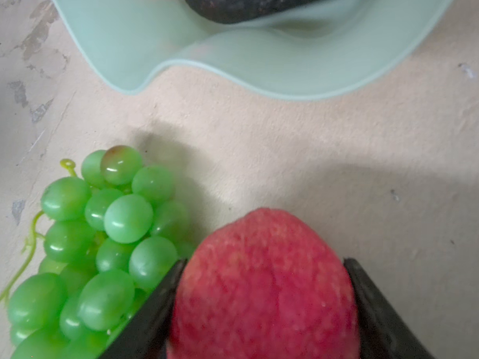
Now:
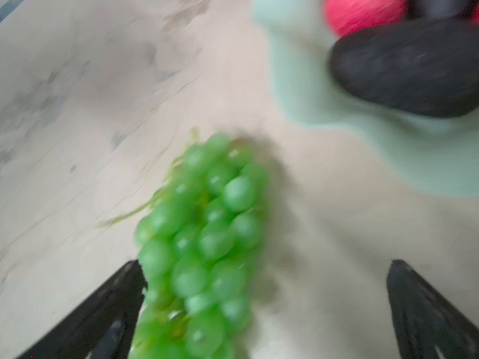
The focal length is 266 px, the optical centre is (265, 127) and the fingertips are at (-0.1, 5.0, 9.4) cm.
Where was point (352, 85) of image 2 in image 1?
[214, 3]
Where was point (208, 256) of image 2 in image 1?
[96, 331]
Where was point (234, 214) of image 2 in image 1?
[133, 246]
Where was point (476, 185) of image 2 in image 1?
[392, 51]
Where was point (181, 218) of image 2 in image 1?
[59, 290]
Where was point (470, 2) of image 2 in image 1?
out of view
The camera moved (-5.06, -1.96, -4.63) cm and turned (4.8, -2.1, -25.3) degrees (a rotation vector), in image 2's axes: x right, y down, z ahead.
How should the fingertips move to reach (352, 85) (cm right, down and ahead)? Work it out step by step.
Match in image 1: (214, 3)
Lens distortion: small
With the camera's turn undone = (214, 3) rotated by (-4.8, 2.1, 25.3) degrees = (276, 22)
Shift in x = 276 - 352 = -76 px
Pixels from centre = 276 - 265 = 11 px
Depth = (focal length · move right - pixels from centre · move ahead) / shift = (266 · (-5.06) - 11 · (-4.63)) / (-76) = (-1345.96 - (-50.93)) / (-76) = -1295.03 / (-76) = 17.0 cm
Right of the camera ≈ 5.6 cm
Down from the camera ≈ -2.5 cm
From the fingertips = (right, down, depth) - fingertips = (5.6, -2.5, 17.0) - (-0.1, 5.0, 9.4) = (5.7, -7.5, 7.6) cm
Would the fingertips close on that exact spot? no
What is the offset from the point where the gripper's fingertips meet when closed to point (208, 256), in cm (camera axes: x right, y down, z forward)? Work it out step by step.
Match in image 1: (96, 331)
Lens distortion: small
With the camera's turn undone = (96, 331) rotated by (-4.8, 2.1, 25.3) degrees = (23, 266)
Shift in x = 23 - 208 = -185 px
Pixels from centre = 23 - 265 = -242 px
Depth = (focal length · move right - pixels from centre · move ahead) / shift = (266 · (-5.06) - (-242) · (-4.63)) / (-185) = (-1345.96 - 1120.46) / (-185) = -2466.42 / (-185) = 13.3 cm
Right of the camera ≈ -2.9 cm
Down from the camera ≈ 6.1 cm
From the fingertips = (right, down, depth) - fingertips = (-2.9, 6.1, 13.3) - (-0.1, 5.0, 9.4) = (-2.8, 1.1, 3.9) cm
Would the fingertips close on that exact spot? no
